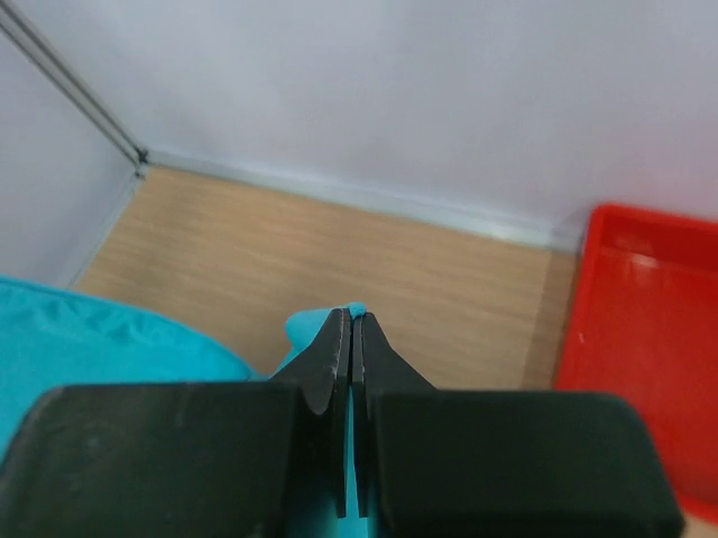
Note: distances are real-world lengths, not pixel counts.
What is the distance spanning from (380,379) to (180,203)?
70.6 centimetres

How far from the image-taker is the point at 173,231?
2.260ft

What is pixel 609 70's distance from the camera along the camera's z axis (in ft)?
1.180

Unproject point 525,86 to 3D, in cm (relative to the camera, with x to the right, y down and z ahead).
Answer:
(15.2, -16.8, 40.3)

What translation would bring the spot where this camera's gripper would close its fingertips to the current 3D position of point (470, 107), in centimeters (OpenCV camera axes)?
(11.5, -18.3, 29.8)

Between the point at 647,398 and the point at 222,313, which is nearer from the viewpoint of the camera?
the point at 647,398

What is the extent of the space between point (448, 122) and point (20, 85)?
59.2 cm

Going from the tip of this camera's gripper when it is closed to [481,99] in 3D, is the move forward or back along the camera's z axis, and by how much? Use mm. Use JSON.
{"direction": "forward", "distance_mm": 284}

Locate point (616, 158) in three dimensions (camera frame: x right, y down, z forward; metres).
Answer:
(0.257, -0.111, 0.438)

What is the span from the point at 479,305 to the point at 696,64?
31.4 cm

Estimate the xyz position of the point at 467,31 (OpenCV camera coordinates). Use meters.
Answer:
(0.092, -0.204, 0.375)

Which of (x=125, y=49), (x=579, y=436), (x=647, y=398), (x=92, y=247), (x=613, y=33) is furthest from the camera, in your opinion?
(x=92, y=247)

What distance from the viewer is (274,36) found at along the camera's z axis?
0.455 m

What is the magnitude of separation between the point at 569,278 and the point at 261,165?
48.1 cm

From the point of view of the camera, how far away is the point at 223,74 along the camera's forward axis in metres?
0.537

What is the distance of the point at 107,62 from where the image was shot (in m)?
0.601

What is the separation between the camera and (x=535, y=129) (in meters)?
0.442

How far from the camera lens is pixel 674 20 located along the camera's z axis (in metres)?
0.311

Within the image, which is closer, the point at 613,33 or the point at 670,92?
the point at 613,33

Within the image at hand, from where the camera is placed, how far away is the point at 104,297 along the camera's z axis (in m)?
0.658

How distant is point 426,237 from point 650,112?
0.955 feet

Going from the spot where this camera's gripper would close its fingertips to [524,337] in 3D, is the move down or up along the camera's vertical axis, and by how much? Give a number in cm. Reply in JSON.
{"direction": "down", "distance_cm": 6.5}

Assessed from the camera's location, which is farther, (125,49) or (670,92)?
(125,49)

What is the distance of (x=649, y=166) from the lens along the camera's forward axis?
433 millimetres

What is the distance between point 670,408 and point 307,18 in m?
0.542

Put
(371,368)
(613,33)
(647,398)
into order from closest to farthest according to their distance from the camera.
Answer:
(371,368), (613,33), (647,398)

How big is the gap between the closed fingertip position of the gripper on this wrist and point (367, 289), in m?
0.435
